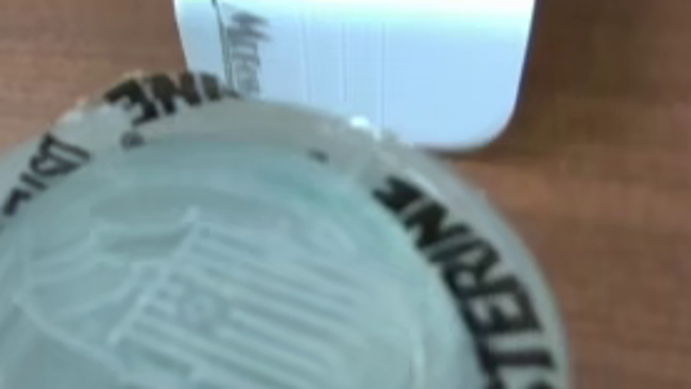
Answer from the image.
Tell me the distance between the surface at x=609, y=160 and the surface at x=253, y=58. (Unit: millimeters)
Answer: Around 103 millimeters.
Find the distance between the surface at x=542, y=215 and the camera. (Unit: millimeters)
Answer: Around 228 millimeters.
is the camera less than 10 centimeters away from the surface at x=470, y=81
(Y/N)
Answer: N.
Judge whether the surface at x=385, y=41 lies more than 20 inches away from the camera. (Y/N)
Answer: N.
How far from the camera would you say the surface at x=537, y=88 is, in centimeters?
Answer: Around 25.0 centimeters.
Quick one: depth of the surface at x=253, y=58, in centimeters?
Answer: Around 21.6 centimeters.
